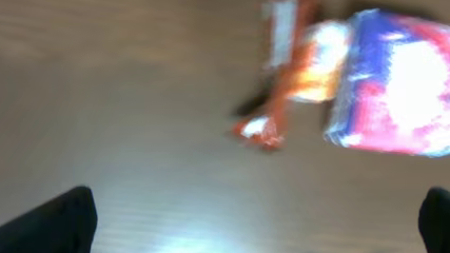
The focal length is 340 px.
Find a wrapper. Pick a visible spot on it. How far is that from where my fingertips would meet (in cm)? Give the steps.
Where the fingertips would meet: pixel (253, 206), depth ~ 9.5 cm
Wrapper: pixel (418, 103), depth ~ 32.7 cm
Forward = object depth - fingertip depth = 32.7 - 9.5 = 23.2 cm
Right of the fingertips ~ 15.6 cm
Down from the fingertips ~ -1.6 cm
Total distance = sqrt(forward**2 + right**2 + down**2) = sqrt(23.2**2 + 15.6**2 + (-1.6)**2) = 28.0 cm
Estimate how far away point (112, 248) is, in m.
0.329
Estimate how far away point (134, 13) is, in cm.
34.2
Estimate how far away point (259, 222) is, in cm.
35.7
